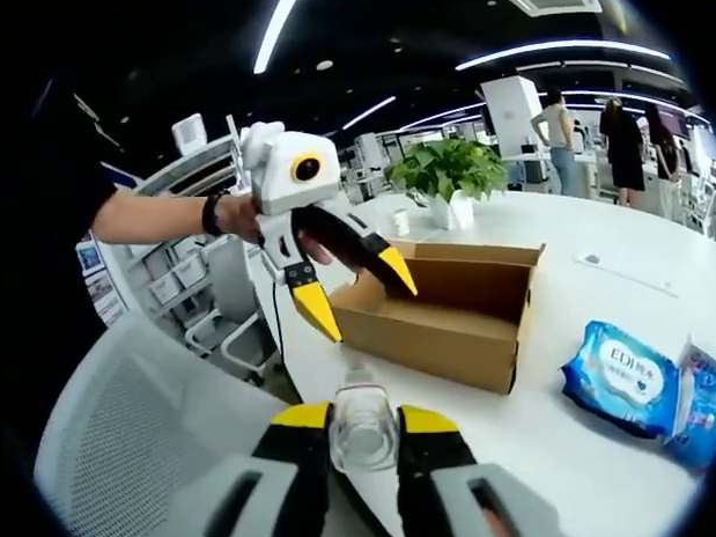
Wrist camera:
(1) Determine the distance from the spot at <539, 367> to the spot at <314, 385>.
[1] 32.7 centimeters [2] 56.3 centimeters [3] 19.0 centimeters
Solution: 1
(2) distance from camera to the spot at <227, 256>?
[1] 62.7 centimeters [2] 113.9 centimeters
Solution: 2
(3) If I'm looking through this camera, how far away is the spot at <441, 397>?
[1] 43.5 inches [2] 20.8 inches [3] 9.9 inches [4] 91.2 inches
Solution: 3
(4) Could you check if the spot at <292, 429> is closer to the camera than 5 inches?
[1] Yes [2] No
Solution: 1
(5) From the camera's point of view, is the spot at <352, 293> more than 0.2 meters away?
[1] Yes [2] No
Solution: 1
